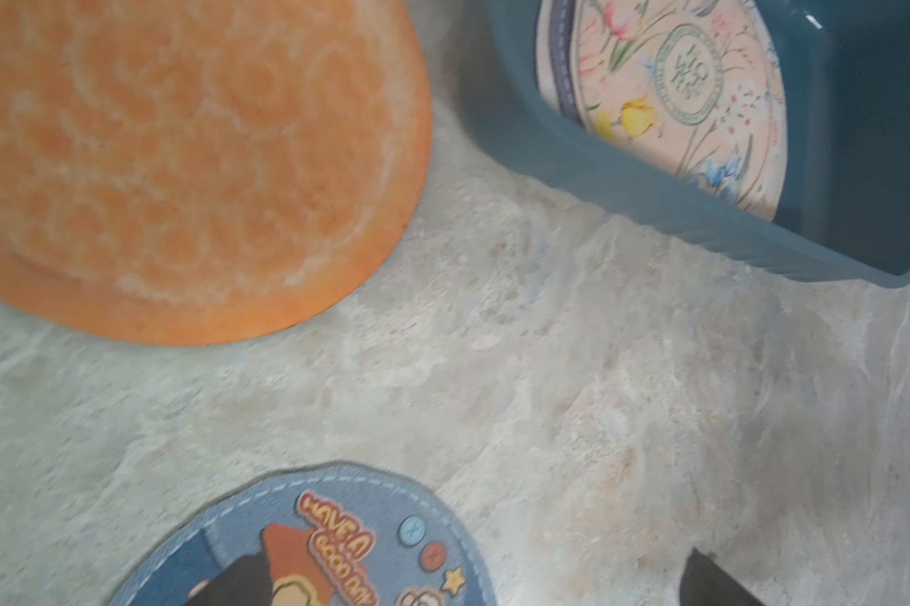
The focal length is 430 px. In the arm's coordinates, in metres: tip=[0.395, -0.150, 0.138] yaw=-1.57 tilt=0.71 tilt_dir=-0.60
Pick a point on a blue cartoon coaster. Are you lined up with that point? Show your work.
Blue cartoon coaster: pixel (343, 588)
Where the gripper would land if it went straight down: (367, 452)
Gap right in the picture ≈ -0.010 m
Gap up in the picture ≈ -0.056 m
Picture right, in the arm's axes = (cos(yaw), sin(yaw)) = (cos(-1.57), sin(-1.57)) = (0.001, -1.000)
Picture up, in the arm's axes = (-sin(yaw), cos(yaw)) = (1.000, 0.001)
Move = gap right × picture right + gap up × picture up = -0.010 × (0.001, -1.000) + (-0.056) × (1.000, 0.001) = (-0.056, 0.010) m
Goal = tip + move = (0.395, -0.150) + (-0.056, 0.010) = (0.339, -0.140) m
Distance to move = √((-0.056)² + 0.010²) = 0.057 m
Lined up (within 0.02 m)? 0.057 ≥ 0.02, so no
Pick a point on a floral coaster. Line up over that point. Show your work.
Floral coaster: pixel (624, 0)
Where the gripper would land if it went straight down: (367, 452)
Gap right in the picture ≈ 0.148 m
Gap up in the picture ≈ 0.249 m
Picture right, in the arm's axes = (cos(yaw), sin(yaw)) = (cos(-1.57), sin(-1.57)) = (0.001, -1.000)
Picture up, in the arm's axes = (-sin(yaw), cos(yaw)) = (1.000, 0.001)
Move = gap right × picture right + gap up × picture up = 0.148 × (0.001, -1.000) + 0.249 × (1.000, 0.001) = (0.249, -0.148) m
Goal = tip + move = (0.395, -0.150) + (0.249, -0.148) = (0.644, -0.298) m
Distance to move = √(0.249² + (-0.148)²) = 0.290 m
Lined up before the move (within 0.02 m)? 0.290 ≥ 0.02, so no
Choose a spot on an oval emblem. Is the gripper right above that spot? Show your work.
Oval emblem: pixel (684, 73)
Where the gripper would land if it went straight down: (367, 452)
Gap right in the picture ≈ 0.196 m
Gap up in the picture ≈ 0.216 m
Picture right, in the arm's axes = (cos(yaw), sin(yaw)) = (cos(-1.57), sin(-1.57)) = (0.001, -1.000)
Picture up, in the arm's axes = (-sin(yaw), cos(yaw)) = (1.000, 0.001)
Move = gap right × picture right + gap up × picture up = 0.196 × (0.001, -1.000) + 0.216 × (1.000, 0.001) = (0.216, -0.196) m
Goal = tip + move = (0.395, -0.150) + (0.216, -0.196) = (0.611, -0.346) m
Distance to move = √(0.216² + (-0.196)²) = 0.292 m
Lined up (within 0.02 m)? 0.292 ≥ 0.02, so no
